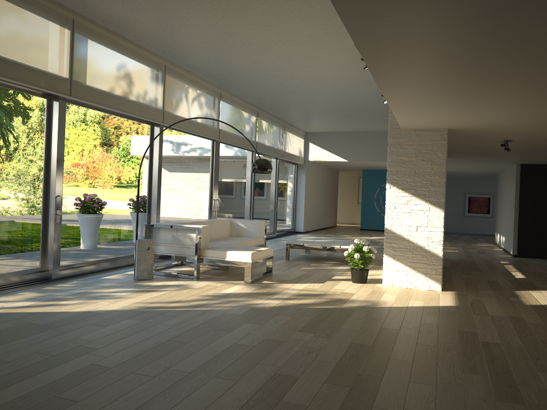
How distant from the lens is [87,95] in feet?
18.4

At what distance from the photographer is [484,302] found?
513cm

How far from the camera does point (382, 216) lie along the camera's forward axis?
16.9m

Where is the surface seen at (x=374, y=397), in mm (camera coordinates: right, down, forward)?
(537, 1056, 2512)

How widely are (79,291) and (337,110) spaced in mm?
7243

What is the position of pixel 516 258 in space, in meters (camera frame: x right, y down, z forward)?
(4.99, 1.22, 9.74)

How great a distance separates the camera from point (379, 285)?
5.93 metres

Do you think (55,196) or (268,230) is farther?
(268,230)

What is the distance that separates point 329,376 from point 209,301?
2099 mm

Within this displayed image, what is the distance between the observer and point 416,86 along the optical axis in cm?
370

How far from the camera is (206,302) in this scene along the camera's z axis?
4.58m

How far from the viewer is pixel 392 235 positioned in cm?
588

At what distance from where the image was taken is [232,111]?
9394 millimetres

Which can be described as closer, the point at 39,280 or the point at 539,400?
the point at 539,400

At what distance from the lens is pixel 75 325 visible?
3646 mm

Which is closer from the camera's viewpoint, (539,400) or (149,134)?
(539,400)

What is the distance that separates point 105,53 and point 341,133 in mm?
9016

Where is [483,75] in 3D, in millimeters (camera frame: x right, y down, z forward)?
(1460, -863, 3298)

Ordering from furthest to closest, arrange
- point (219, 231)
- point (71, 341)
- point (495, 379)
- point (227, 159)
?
point (227, 159)
point (219, 231)
point (71, 341)
point (495, 379)

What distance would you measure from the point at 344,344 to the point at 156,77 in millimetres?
5001

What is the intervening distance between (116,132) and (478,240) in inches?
461

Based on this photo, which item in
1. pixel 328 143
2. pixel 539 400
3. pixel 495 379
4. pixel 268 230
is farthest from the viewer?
pixel 328 143

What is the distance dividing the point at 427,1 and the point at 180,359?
96.2 inches
